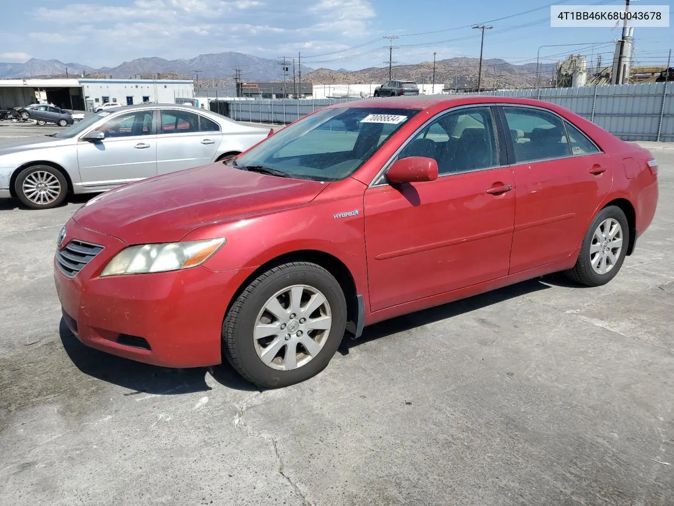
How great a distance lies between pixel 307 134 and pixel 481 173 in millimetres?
1372

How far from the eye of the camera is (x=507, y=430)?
274 centimetres

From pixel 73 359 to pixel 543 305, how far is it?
3544 millimetres

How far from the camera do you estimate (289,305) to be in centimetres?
300

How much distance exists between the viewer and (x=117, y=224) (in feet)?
9.70

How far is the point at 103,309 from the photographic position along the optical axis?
280 centimetres

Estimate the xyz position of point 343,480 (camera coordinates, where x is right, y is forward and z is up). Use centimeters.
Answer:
(3, 239, -101)

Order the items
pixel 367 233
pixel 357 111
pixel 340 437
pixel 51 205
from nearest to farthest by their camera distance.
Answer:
pixel 340 437
pixel 367 233
pixel 357 111
pixel 51 205

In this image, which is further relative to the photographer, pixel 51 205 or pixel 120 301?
pixel 51 205

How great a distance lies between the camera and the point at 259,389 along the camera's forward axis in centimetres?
312

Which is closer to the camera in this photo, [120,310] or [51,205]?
[120,310]

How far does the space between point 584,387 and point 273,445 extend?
185cm

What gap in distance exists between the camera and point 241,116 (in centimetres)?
5050

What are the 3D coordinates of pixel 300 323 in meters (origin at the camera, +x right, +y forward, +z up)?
(-0.20, 3.05, -0.40)

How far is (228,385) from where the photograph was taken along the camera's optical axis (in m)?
3.18

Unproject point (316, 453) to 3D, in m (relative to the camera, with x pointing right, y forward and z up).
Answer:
(-0.10, 2.57, -0.96)

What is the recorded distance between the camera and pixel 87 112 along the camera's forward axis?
222ft

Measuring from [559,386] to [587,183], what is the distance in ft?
6.18

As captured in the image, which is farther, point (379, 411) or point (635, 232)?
point (635, 232)

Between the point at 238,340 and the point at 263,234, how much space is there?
0.58 meters

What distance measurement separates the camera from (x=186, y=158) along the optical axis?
28.3ft

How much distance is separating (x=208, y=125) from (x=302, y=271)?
21.6 ft

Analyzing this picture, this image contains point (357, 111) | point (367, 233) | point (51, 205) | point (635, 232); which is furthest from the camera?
point (51, 205)
